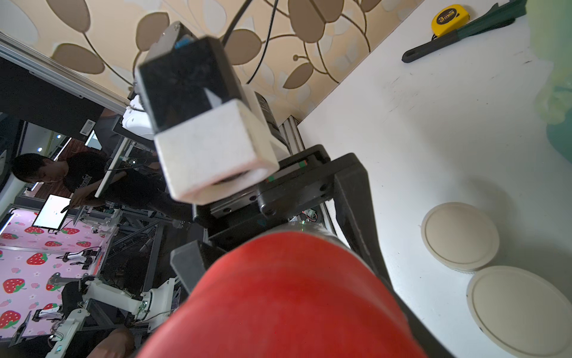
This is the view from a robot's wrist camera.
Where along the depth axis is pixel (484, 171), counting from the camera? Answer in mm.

I'd say 315 millimetres.

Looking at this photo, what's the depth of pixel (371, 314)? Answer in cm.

The camera is 5.4 centimetres from pixel (371, 314).

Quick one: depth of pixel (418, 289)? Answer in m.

Maybe 0.322 metres.

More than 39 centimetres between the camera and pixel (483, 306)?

no

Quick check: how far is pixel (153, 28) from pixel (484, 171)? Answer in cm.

It's about 76.2 centimetres.

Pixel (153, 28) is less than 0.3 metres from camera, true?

no

